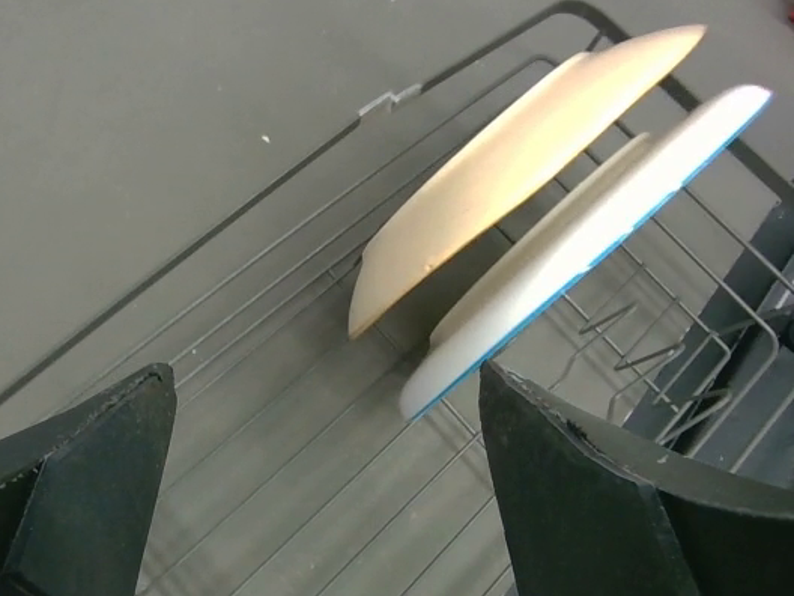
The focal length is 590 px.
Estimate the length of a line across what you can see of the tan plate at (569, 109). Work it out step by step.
Physical size ≈ 15.7 cm
Edge pixels: (351, 298), (656, 31)
Size in pixels = √((656 - 351)² + (298 - 31)²) = 405 px
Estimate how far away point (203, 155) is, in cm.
39.4
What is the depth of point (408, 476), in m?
0.34
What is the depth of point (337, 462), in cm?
34.0
